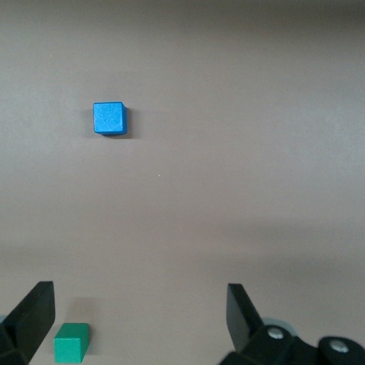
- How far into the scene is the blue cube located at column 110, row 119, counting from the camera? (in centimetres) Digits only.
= 48.0
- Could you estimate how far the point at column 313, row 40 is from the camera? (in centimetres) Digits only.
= 53.8
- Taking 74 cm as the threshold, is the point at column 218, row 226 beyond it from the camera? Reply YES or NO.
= NO
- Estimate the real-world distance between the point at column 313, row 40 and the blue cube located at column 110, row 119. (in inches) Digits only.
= 15.3
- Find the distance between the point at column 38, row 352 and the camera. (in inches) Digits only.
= 22.3
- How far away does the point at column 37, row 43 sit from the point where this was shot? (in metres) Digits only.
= 0.512
